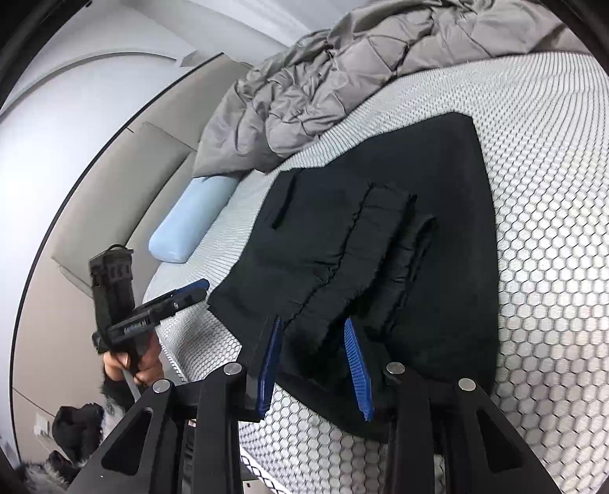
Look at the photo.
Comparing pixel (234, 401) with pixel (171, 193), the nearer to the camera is pixel (234, 401).
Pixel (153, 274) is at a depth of 111.1 centimetres.
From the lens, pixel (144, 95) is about 121.7 centimetres away.
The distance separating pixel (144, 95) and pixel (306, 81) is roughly 142.0 centimetres.
